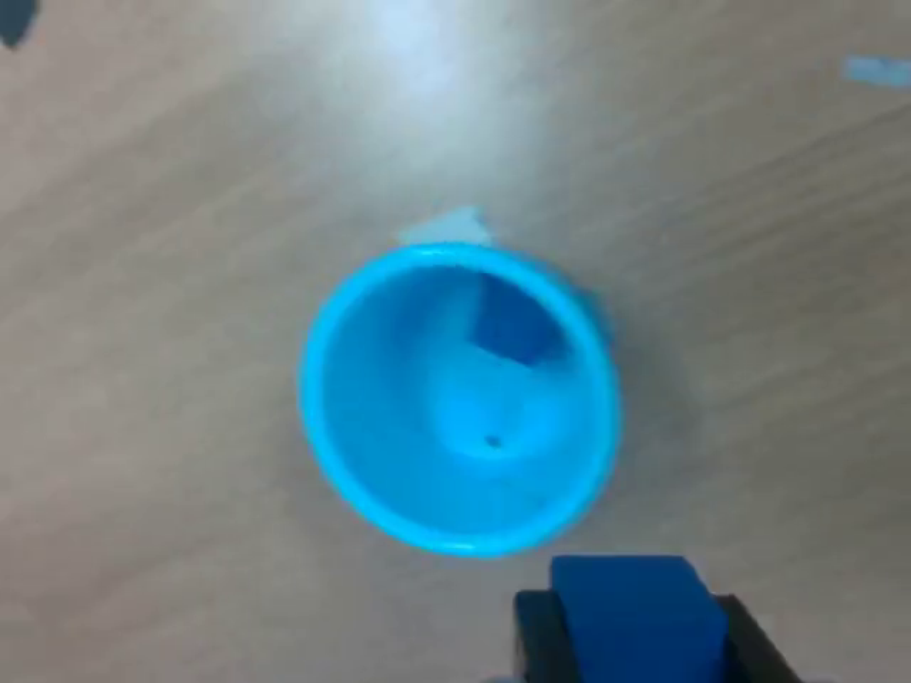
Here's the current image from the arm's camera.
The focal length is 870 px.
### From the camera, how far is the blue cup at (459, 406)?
Estimated at 337 millimeters.

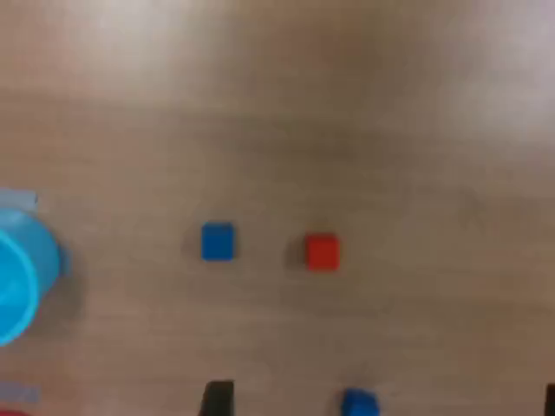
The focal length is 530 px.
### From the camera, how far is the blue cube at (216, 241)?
Estimated at 421 millimeters.

